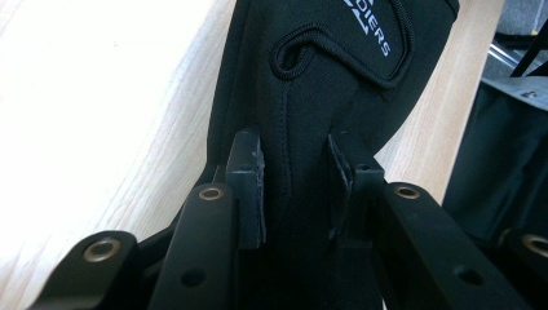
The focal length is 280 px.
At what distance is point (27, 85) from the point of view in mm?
154

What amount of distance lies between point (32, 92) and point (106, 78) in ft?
0.125

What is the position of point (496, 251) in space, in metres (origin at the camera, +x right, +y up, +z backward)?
(0.052, -0.022, -0.064)

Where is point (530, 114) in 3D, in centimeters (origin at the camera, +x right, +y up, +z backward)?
(21.0, 3.3, -22.6)

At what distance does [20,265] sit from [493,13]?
364mm

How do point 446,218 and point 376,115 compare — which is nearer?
point 446,218

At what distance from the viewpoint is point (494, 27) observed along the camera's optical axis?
227mm

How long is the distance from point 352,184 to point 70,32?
0.184 m

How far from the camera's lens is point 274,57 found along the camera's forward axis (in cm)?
8.8

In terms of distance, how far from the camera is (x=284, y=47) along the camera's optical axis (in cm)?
8.8

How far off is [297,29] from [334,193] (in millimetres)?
54

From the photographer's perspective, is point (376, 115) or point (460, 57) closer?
point (376, 115)

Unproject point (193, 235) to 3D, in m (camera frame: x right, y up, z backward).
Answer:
(-0.017, -0.018, -0.060)

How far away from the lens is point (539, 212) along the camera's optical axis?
0.197m

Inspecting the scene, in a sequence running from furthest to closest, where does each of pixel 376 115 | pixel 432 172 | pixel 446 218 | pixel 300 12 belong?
pixel 432 172 > pixel 376 115 > pixel 300 12 > pixel 446 218

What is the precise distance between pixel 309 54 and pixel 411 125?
13.7cm

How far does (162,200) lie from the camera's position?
0.156m

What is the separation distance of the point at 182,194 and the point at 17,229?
0.082 m

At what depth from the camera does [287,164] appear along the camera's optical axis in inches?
3.63

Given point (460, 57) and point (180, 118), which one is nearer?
point (180, 118)

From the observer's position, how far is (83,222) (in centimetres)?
14.7

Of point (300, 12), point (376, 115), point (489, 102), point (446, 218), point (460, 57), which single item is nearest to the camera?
point (446, 218)

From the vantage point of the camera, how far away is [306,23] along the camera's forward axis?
3.47 inches
